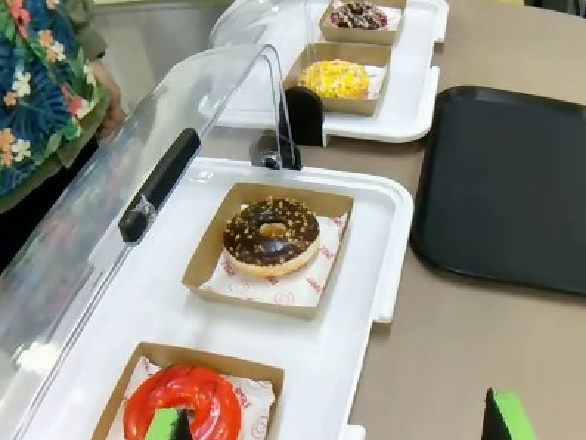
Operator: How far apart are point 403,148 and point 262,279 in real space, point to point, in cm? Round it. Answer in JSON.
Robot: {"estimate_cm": 26}
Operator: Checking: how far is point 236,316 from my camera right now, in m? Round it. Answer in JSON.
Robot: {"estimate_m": 0.48}
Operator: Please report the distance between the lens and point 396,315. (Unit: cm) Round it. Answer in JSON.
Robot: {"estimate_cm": 47}
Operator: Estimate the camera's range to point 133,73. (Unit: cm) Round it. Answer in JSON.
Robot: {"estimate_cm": 139}
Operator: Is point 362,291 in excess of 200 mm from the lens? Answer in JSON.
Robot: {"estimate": true}
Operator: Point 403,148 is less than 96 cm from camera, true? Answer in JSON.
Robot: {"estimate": true}
